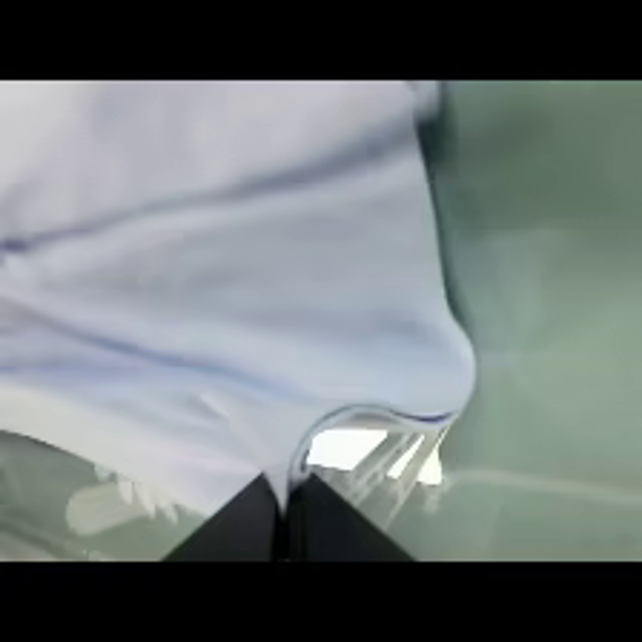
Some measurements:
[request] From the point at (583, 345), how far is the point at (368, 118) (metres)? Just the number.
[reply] 0.089
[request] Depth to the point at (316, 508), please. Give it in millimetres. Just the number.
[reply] 159
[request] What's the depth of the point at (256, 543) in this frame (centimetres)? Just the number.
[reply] 13.8
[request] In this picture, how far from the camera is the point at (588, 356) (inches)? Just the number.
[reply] 7.4
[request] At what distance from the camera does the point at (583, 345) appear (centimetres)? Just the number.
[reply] 18.7
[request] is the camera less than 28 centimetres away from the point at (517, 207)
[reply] yep
